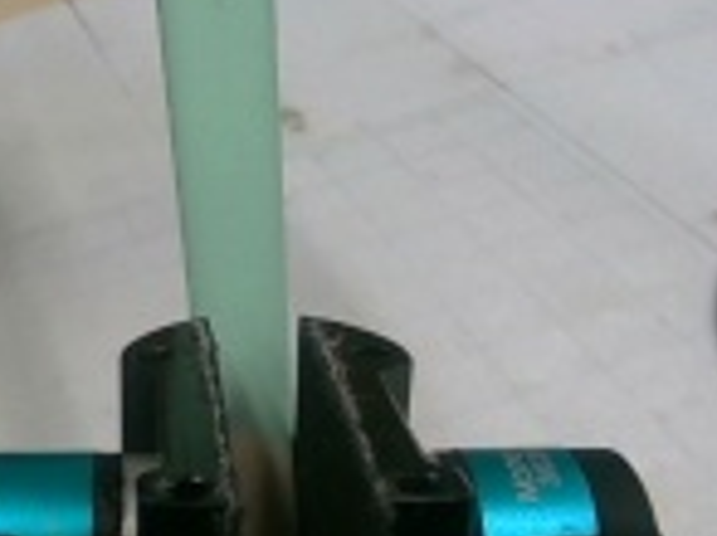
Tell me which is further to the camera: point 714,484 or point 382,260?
point 382,260

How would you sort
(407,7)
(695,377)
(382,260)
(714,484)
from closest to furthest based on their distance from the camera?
(714,484) < (695,377) < (382,260) < (407,7)

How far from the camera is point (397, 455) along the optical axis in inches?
3.17

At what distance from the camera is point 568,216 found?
0.34 meters

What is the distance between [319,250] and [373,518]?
262mm

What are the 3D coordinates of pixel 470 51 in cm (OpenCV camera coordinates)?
(4.1, -8.4, 44.2)

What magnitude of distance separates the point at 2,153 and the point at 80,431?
6.77 inches

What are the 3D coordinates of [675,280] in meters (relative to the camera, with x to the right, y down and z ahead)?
(0.085, 0.004, 0.317)

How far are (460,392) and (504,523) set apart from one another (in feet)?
0.67

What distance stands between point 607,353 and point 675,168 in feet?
0.31

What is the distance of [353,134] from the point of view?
1.298 feet

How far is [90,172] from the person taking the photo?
38.8 centimetres

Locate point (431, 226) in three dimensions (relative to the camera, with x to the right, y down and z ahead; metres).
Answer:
(0.021, -0.012, 0.345)

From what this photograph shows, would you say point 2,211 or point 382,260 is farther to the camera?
point 2,211

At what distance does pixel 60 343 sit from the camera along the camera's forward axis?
0.31 metres

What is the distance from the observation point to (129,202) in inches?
14.61

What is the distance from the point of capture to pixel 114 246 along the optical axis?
13.74 inches

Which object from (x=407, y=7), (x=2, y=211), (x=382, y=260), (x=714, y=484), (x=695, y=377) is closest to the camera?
(x=714, y=484)

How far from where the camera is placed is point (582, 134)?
0.38m

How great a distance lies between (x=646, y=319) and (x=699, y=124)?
0.346 feet

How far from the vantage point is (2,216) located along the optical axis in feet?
1.21

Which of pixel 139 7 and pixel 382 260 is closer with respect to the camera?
pixel 382 260

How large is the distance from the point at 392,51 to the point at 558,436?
0.22 m
